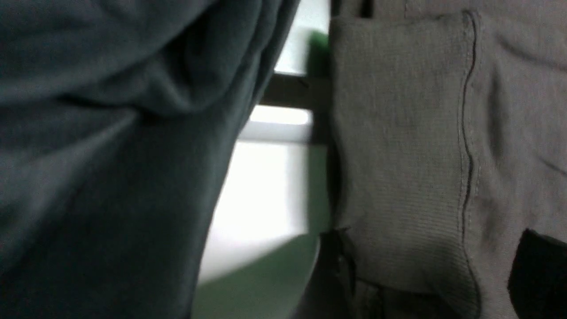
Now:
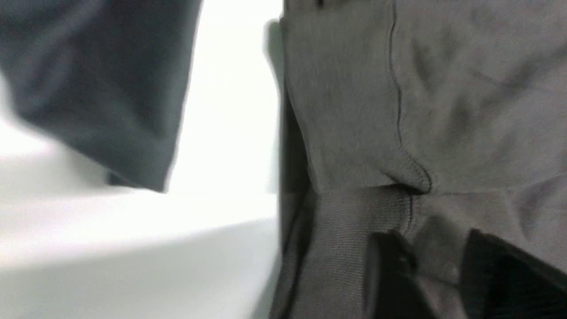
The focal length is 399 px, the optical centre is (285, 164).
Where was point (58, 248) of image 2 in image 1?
out of view
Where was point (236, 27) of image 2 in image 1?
[263, 239]
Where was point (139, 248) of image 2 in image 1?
out of view
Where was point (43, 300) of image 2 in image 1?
out of view
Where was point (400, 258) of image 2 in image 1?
on the gripper
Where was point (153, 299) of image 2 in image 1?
out of view
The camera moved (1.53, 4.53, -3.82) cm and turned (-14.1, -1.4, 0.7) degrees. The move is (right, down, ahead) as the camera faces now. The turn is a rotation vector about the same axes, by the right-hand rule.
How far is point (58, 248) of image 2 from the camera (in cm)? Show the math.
Same point in image 1: out of view, so can't triangulate
Depth by eye: about 13.6 cm
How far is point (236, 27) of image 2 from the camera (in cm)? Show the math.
Same point in image 1: (263, 239)
Lens distortion: small
Without the rotation = (263, 239) rotated by (14.1, 1.4, -0.7) degrees = (273, 140)
Shift in y = 140 - 27 = 113 px
Pixels from centre = 140 - 164 = -24 px
Depth = (focal length * move down - pixels from centre * move ahead) / shift = (399 * 4.53 - (-24) * (-3.82)) / 113 = (1807.47 - 91.68) / 113 = 1715.79 / 113 = 15.2 cm
